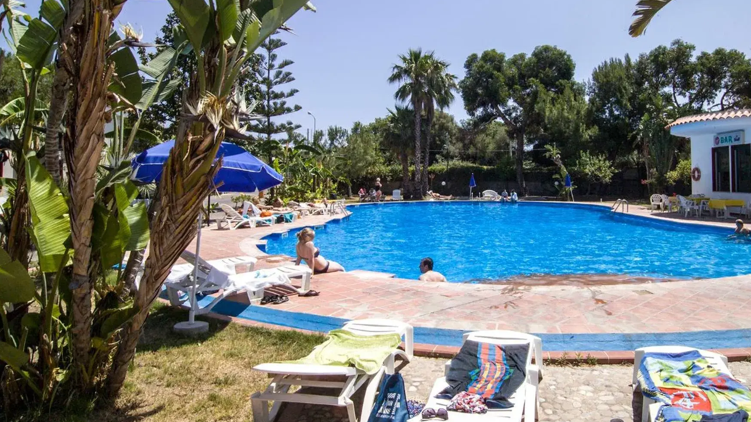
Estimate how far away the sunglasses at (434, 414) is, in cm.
315.4
